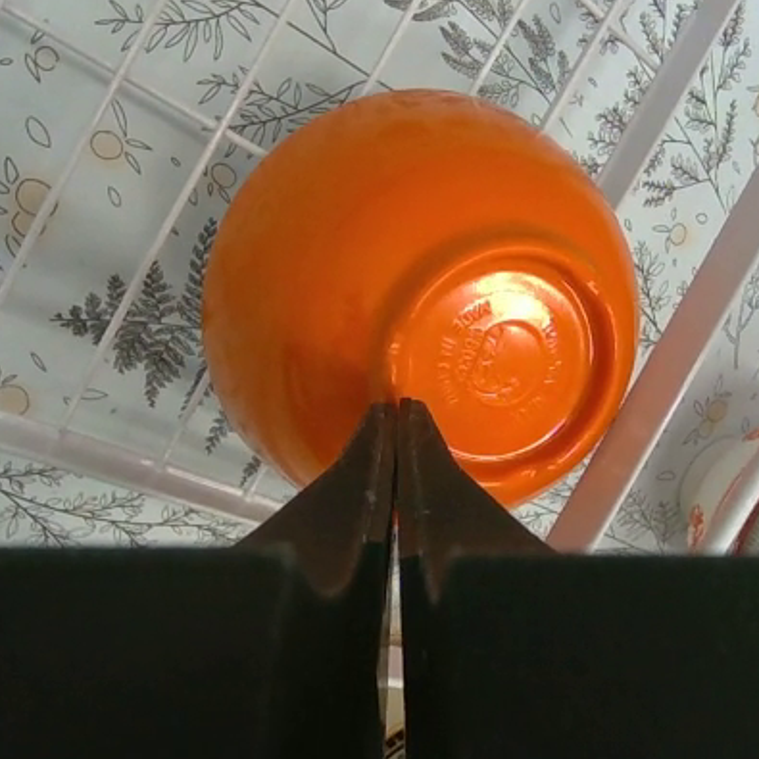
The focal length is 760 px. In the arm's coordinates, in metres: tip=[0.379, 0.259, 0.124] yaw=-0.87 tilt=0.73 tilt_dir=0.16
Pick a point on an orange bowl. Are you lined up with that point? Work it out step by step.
Orange bowl: pixel (417, 248)
Going straight down, the gripper lands at: (261, 301)
Offset right in the picture ≈ 0.005 m
Offset up in the picture ≈ 0.032 m
Picture right, in the arm's axes = (cos(yaw), sin(yaw)) = (cos(-0.87), sin(-0.87)) = (0.645, -0.764)
Picture up, in the arm's axes = (-sin(yaw), cos(yaw)) = (0.764, 0.645)
Move = offset right × picture right + offset up × picture up = 0.005 × (0.645, -0.764) + 0.032 × (0.764, 0.645) = (0.028, 0.017) m
Goal = tip + move = (0.379, 0.259) + (0.028, 0.017) = (0.407, 0.276) m
Length of the move = √(0.028² + 0.017²) = 0.033 m
Lined up (within 0.02 m)? 0.033 ≥ 0.02, so no
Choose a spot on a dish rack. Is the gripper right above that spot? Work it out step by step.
Dish rack: pixel (64, 440)
Going straight down, the gripper lands at: (261, 301)
Offset right in the picture ≈ -0.063 m
Offset up in the picture ≈ -0.039 m
Picture right, in the arm's axes = (cos(yaw), sin(yaw)) = (cos(-0.87), sin(-0.87)) = (0.645, -0.764)
Picture up, in the arm's axes = (-sin(yaw), cos(yaw)) = (0.764, 0.645)
Move = offset right × picture right + offset up × picture up = -0.063 × (0.645, -0.764) + (-0.039) × (0.764, 0.645) = (-0.070, 0.023) m
Goal = tip + move = (0.379, 0.259) + (-0.070, 0.023) = (0.309, 0.282) m
Length of the move = √((-0.070)² + 0.023²) = 0.074 m
Lined up (within 0.02 m)? 0.074 ≥ 0.02, so no
